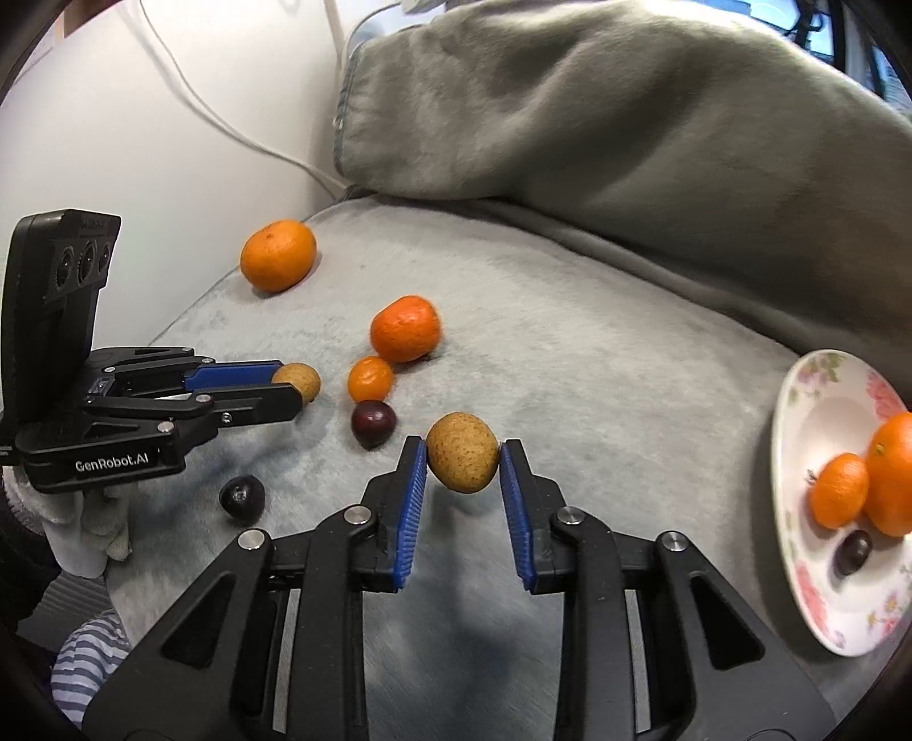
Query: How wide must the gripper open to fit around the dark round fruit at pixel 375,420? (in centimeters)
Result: 2.3
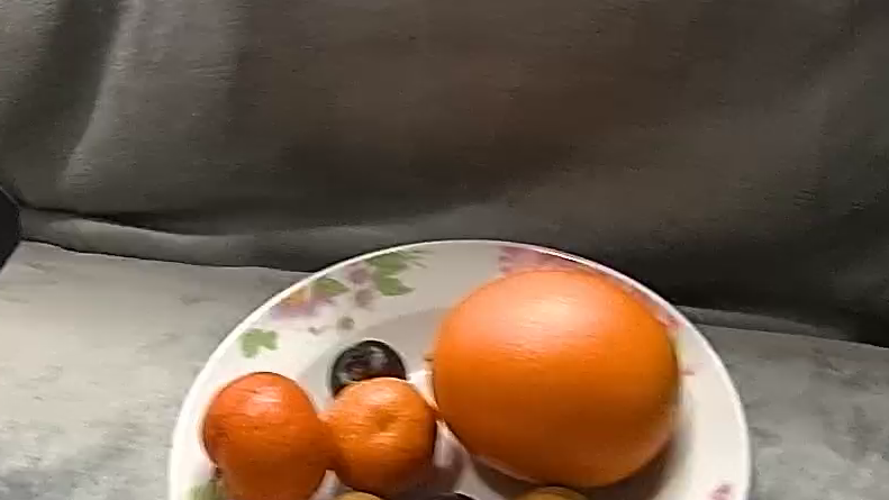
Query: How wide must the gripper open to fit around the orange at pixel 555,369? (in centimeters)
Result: 7.1
